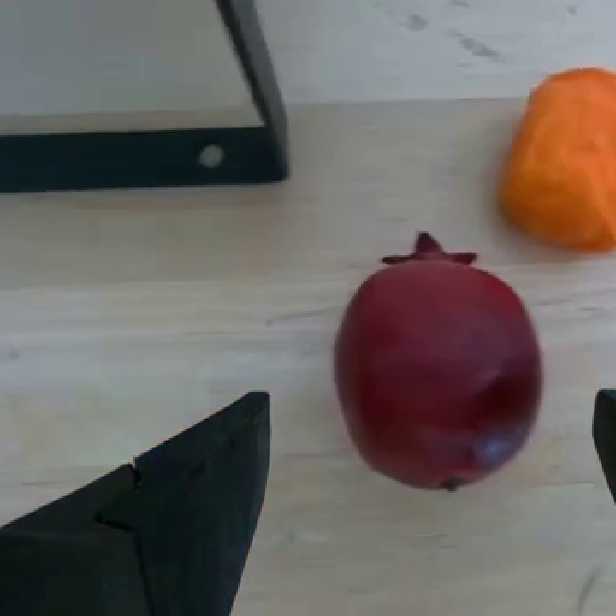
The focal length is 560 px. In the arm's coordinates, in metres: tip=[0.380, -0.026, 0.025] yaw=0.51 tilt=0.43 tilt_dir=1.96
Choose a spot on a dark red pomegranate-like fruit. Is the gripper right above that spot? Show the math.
Dark red pomegranate-like fruit: at (437, 343)
Going straight down, the gripper lands at: (430, 410)
Gap right in the picture ≈ 0.000 m
Gap up in the picture ≈ 0.013 m
Picture right, in the arm's axes = (cos(yaw), sin(yaw)) = (cos(0.51), sin(0.51)) = (0.873, 0.488)
Picture up, in the arm's axes = (-sin(yaw), cos(yaw)) = (-0.488, 0.873)
Move = gap right * picture right + gap up * picture up = 0.000 * (0.873, 0.488) + 0.013 * (-0.488, 0.873) = (-0.006, 0.011) m
Target = tip + move = (0.380, -0.026) + (-0.006, 0.011) = (0.374, -0.015) m
Distance to move = sqrt((-0.006)^2 + 0.011^2) = 0.013 m
Lined up (within 0.02 m)? 0.013 < 0.02, so yes
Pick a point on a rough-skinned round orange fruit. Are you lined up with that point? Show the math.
Rough-skinned round orange fruit: at (598, 146)
Going straight down, the gripper lands at: (430, 410)
Gap right in the picture ≈ 0.039 m
Gap up in the picture ≈ 0.057 m
Picture right, in the arm's axes = (cos(yaw), sin(yaw)) = (cos(0.51), sin(0.51)) = (0.873, 0.488)
Picture up, in the arm's axes = (-sin(yaw), cos(yaw)) = (-0.488, 0.873)
Move = gap right * picture right + gap up * picture up = 0.039 * (0.873, 0.488) + 0.057 * (-0.488, 0.873) = (0.006, 0.069) m
Target = tip + move = (0.380, -0.026) + (0.006, 0.069) = (0.386, 0.043) m
Distance to move = sqrt(0.006^2 + 0.069^2) = 0.069 m
Lined up (within 0.02 m)? 0.069 >= 0.02, so no
